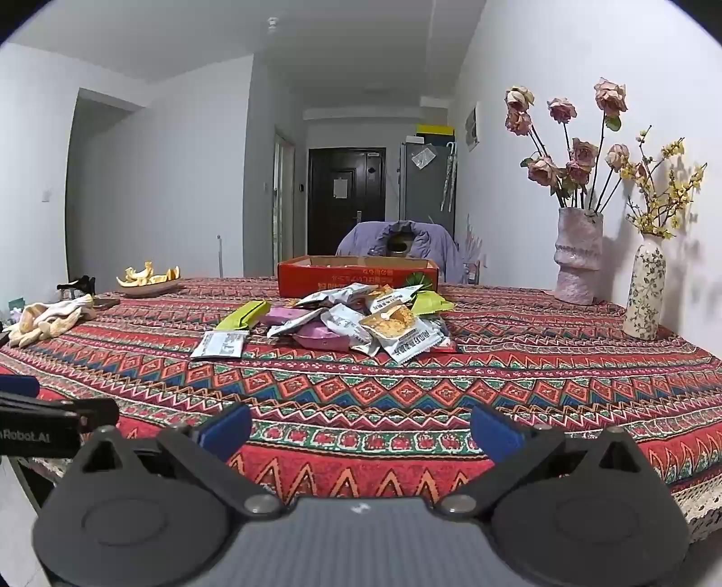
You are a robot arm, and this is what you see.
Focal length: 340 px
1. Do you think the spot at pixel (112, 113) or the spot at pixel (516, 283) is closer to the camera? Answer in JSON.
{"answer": "spot at pixel (516, 283)"}
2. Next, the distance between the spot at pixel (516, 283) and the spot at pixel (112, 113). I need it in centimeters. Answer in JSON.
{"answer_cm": 453}
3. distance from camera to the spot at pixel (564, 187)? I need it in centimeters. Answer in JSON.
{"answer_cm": 64}
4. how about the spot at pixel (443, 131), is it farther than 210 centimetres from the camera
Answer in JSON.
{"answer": true}
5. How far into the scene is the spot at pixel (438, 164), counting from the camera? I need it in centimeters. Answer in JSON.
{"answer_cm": 299}
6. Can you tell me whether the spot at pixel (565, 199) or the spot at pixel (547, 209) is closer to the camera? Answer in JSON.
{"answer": "spot at pixel (565, 199)"}
